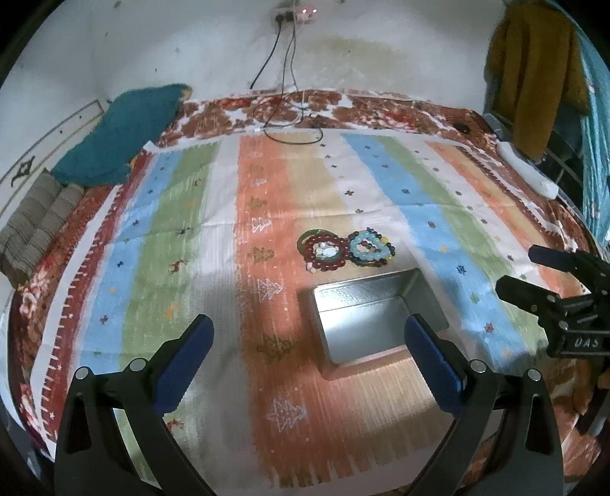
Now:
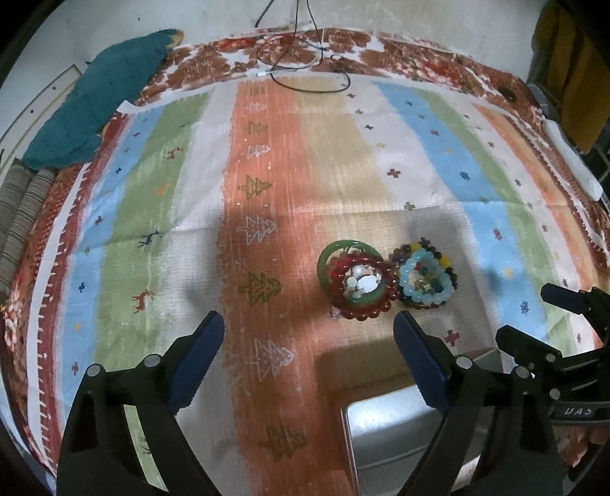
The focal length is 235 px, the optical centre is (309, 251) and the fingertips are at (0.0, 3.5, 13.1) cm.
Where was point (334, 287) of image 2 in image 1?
[308, 253]
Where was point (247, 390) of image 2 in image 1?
[251, 308]
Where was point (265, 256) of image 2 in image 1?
[264, 238]
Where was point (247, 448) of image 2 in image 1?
[248, 353]
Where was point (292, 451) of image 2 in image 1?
[281, 355]
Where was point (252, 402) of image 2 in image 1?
[254, 316]
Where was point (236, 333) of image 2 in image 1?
[245, 278]
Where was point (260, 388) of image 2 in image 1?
[259, 307]
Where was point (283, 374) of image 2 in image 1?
[275, 298]
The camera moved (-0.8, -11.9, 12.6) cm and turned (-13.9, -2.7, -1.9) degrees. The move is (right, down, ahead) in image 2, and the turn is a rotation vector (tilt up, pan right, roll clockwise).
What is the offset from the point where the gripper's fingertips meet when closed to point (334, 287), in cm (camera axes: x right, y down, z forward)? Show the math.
Match in image 1: (308, 253)
Lens distortion: small
With the camera's turn undone = (308, 253) rotated by (13.9, 2.7, 1.9) degrees = (320, 195)
Shift in y = 195 − 287 = -92 px
Pixels from centre = 195 − 251 = -56 px
Depth = (focal length × move down − pixels from centre × move ahead) / shift = (235 × (-11.9) − (-56) × 12.6) / (-92) = (-2796.5 − (-705.6)) / (-92) = -2090.9 / (-92) = 22.7 cm
Right of the camera = (x − centre x) × depth / focal length = (334 − 309) × 22.7 / 235 = 2.4 cm
Down from the camera = (y − centre y) × depth / focal length = (287 − 251) × 22.7 / 235 = 3.5 cm
From the fingertips = (right, down, depth) − fingertips = (2.4, 3.5, 22.7) − (0.0, 3.5, 13.1) = (2.4, 0.0, 9.6) cm
Between the fingers? no
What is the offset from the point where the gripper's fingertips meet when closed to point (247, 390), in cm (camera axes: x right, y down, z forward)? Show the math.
Match in image 1: (251, 308)
Lens distortion: too large to triangulate
Depth ≈ 17.4 cm
Right of the camera ≈ -5.4 cm
Down from the camera ≈ 12.0 cm
From the fingertips = (right, down, depth) − fingertips = (-5.4, 12.0, 17.4) − (0.0, 3.5, 13.1) = (-5.4, 8.5, 4.3) cm
Between the fingers? no
